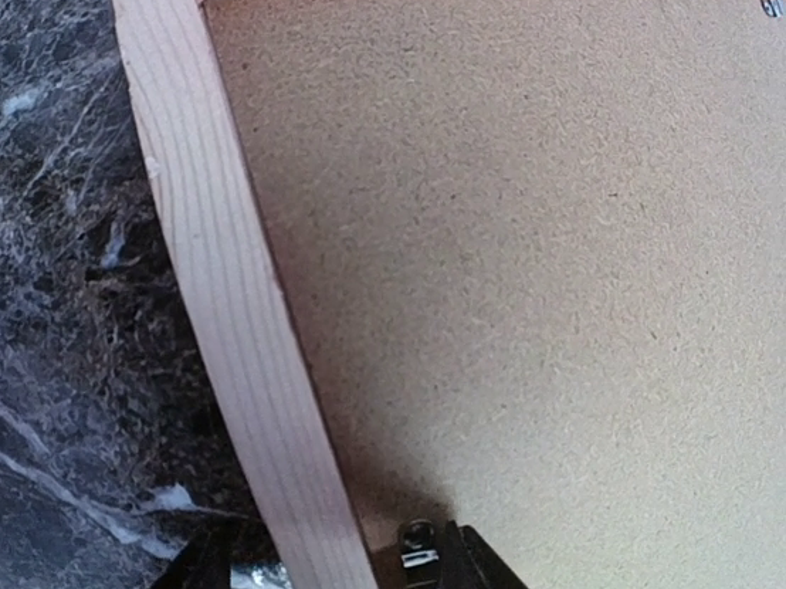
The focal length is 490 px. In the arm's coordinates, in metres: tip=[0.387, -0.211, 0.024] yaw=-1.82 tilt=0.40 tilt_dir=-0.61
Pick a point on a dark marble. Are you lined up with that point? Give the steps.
Dark marble: at (56, 449)
Going straight down, the gripper lands at: (334, 553)
Error right in the image ≈ -0.060 m
Error up in the image ≈ 0.022 m
Image right, in the arm's axes = (cos(yaw), sin(yaw)) = (cos(-1.82), sin(-1.82)) = (-0.247, -0.969)
Image up, in the arm's axes = (-sin(yaw), cos(yaw)) = (0.969, -0.247)
Move = error right * image right + error up * image up = -0.060 * (-0.247, -0.969) + 0.022 * (0.969, -0.247) = (0.036, 0.053) m
Goal = tip + move = (0.387, -0.211) + (0.036, 0.053) = (0.423, -0.158) m
Distance to move = sqrt(0.036^2 + 0.053^2) = 0.064 m
Lined up (within 0.02 m)? 0.064 >= 0.02, so no
